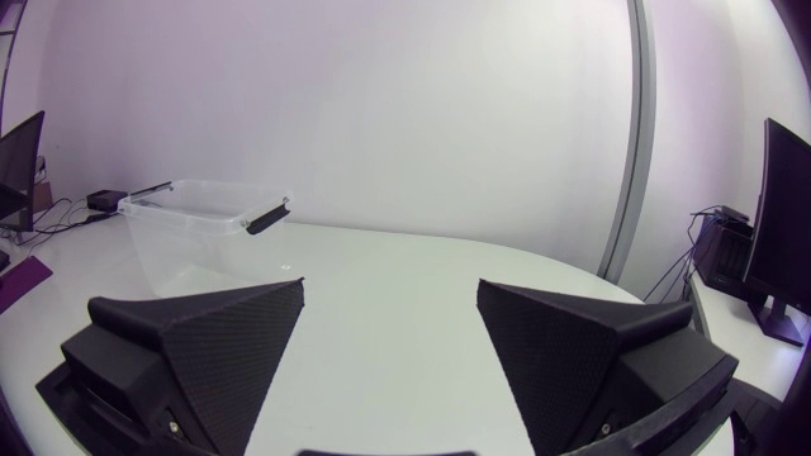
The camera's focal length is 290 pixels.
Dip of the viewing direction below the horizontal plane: 20 degrees
